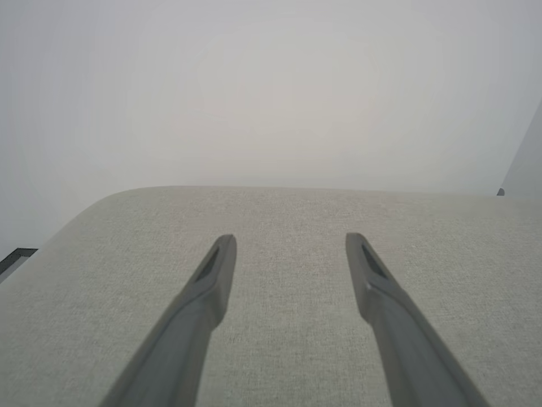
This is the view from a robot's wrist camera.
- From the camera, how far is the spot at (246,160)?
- 688 mm
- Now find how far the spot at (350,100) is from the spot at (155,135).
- 461 mm
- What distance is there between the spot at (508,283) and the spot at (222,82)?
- 590 mm
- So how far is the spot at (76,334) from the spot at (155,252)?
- 105 mm
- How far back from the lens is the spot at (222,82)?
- 595 mm
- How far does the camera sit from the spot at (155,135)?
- 675 mm
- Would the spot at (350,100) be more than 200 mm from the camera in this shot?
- yes
